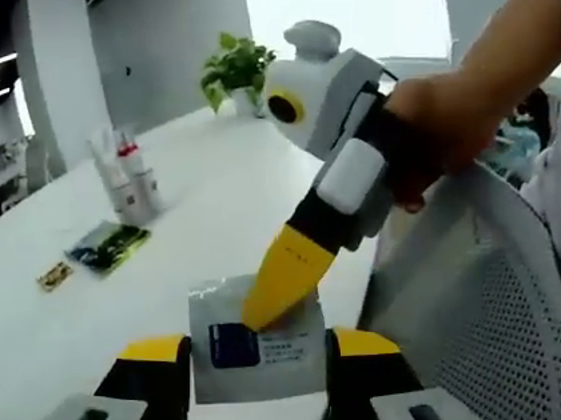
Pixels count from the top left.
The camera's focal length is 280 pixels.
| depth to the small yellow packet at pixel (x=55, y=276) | 13 in |
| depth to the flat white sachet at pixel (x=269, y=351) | 4 in |
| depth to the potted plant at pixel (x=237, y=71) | 41 in |
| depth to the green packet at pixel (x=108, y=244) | 16 in |
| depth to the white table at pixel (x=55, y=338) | 9 in |
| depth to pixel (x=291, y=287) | 5 in |
